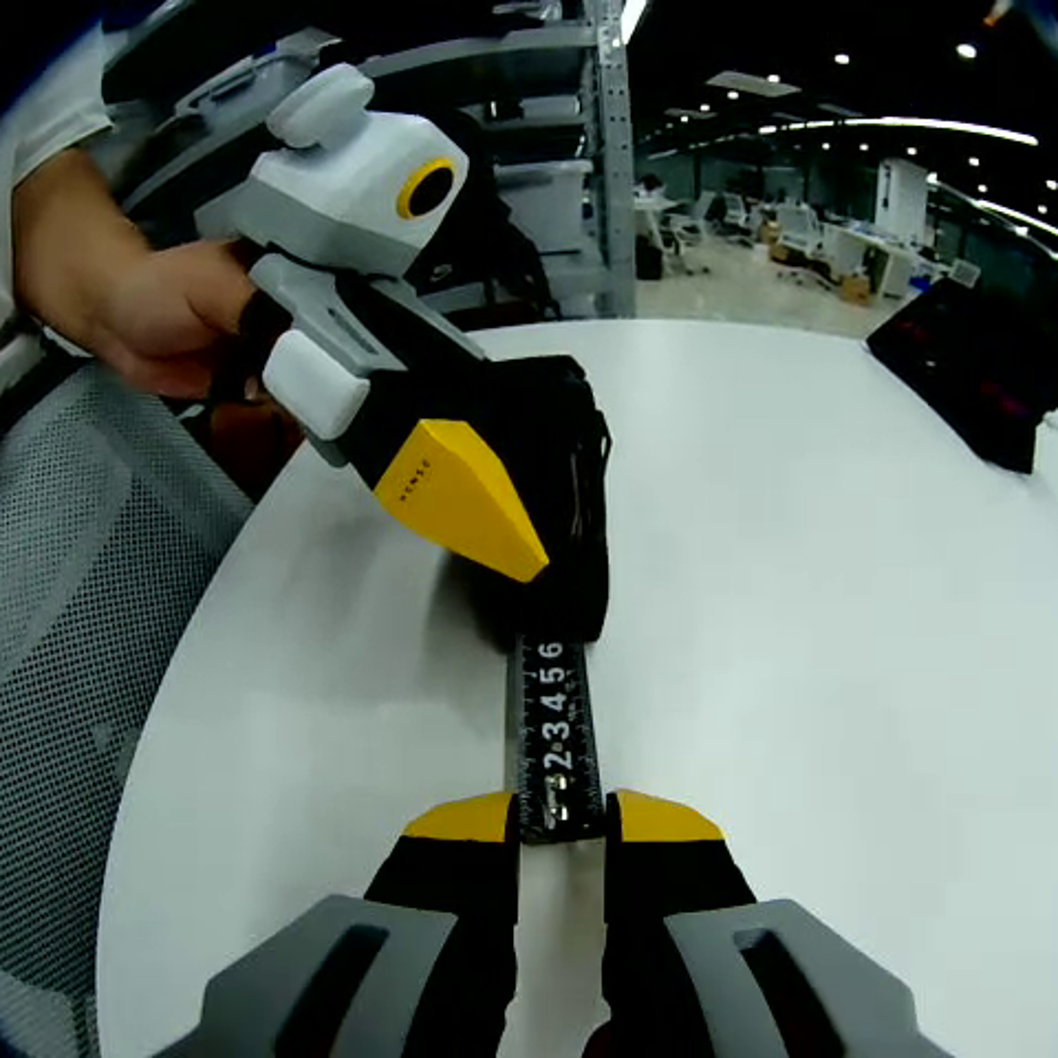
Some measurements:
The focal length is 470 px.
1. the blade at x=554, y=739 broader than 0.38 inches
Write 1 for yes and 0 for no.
1
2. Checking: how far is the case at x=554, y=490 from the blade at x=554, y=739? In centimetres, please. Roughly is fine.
Approximately 7 centimetres.
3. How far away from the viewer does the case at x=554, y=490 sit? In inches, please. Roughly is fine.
About 6 inches.
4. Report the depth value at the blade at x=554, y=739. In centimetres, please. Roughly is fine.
It's about 12 centimetres away.
